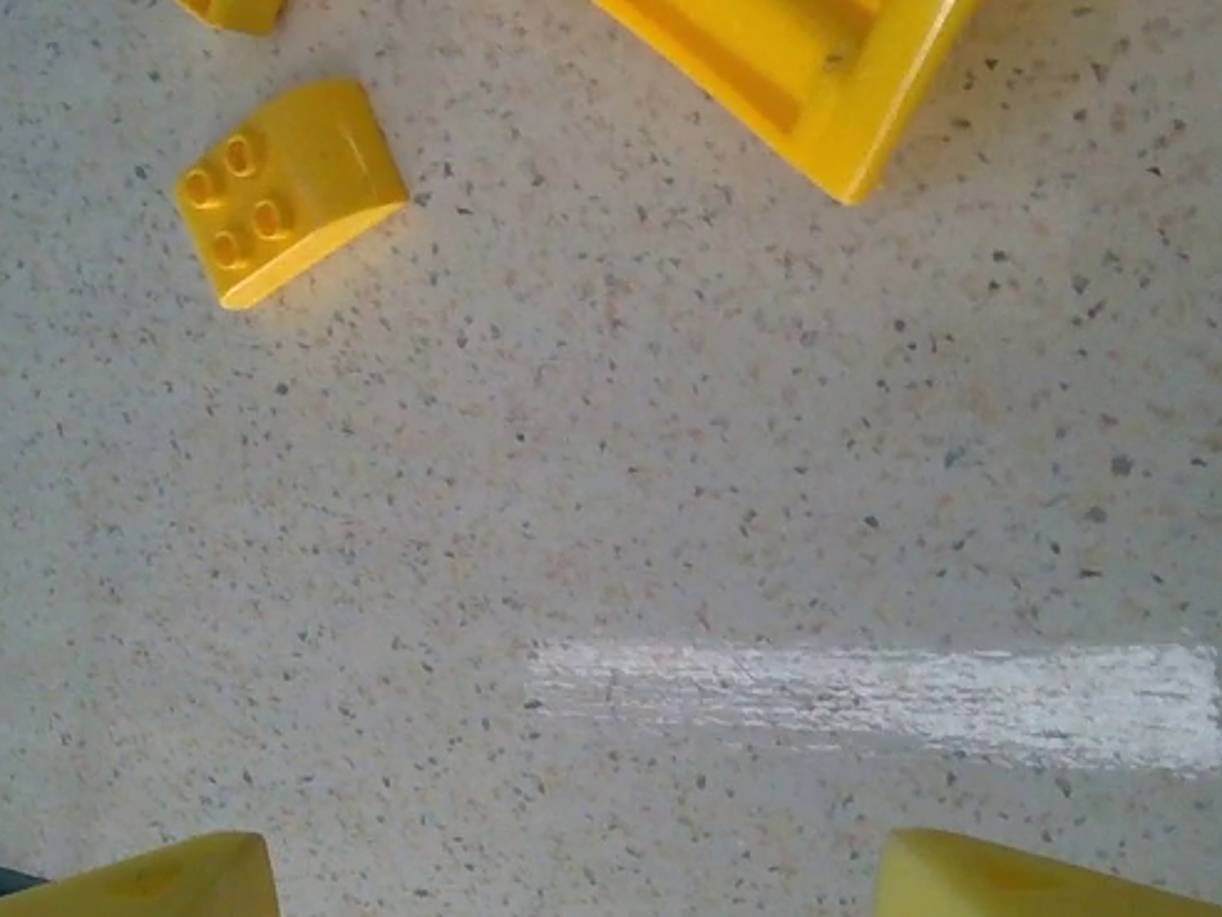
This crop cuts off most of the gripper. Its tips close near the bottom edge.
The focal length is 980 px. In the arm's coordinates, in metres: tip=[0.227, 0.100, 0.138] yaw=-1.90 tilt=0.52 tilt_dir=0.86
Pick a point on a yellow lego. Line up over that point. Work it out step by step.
Yellow lego: at (301, 177)
Where the gripper would land: (862, 530)
Offset right in the image ≈ -0.127 m
Offset up in the image ≈ 0.075 m
Image right, in the arm's axes = (cos(yaw), sin(yaw)) = (cos(-1.90), sin(-1.90)) = (-0.323, -0.946)
Image up, in the arm's axes = (-sin(yaw), cos(yaw)) = (0.946, -0.323)
Move = offset right × image right + offset up × image up = -0.127 × (-0.323, -0.946) + 0.075 × (0.946, -0.323) = (0.112, 0.096) m
Goal = tip + move = (0.227, 0.100) + (0.112, 0.096) = (0.339, 0.196) m
Length of the move = √(0.112² + 0.096²) = 0.148 m
Lined up already (within 0.02 m)? 0.148 ≥ 0.02, so no
